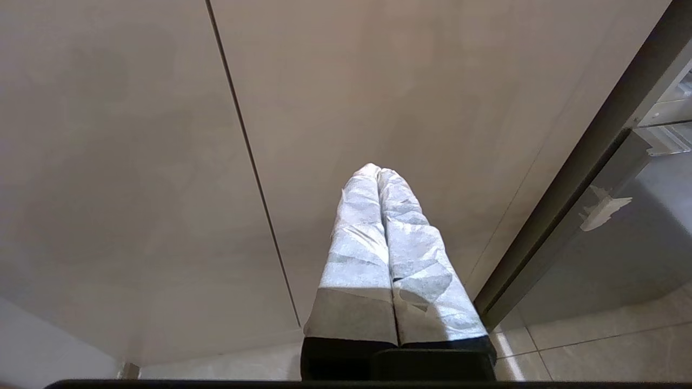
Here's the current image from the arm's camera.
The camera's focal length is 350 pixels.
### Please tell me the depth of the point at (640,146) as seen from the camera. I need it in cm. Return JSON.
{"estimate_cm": 43.6}

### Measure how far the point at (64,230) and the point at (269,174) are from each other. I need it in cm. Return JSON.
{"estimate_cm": 28.6}

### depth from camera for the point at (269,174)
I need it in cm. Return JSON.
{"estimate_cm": 46.3}

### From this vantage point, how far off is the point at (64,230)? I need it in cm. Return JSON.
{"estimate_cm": 46.4}

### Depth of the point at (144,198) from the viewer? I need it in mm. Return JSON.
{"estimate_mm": 450}

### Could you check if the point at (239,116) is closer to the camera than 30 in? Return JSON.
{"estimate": true}

